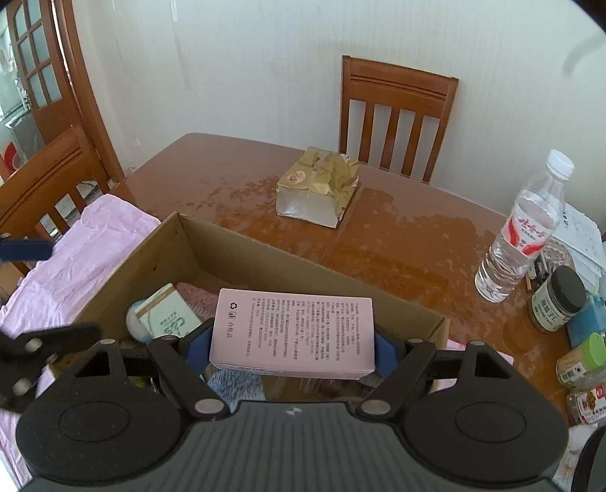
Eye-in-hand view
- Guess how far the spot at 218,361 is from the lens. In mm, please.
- Approx. 109 millimeters.
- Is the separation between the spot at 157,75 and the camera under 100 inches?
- Yes.
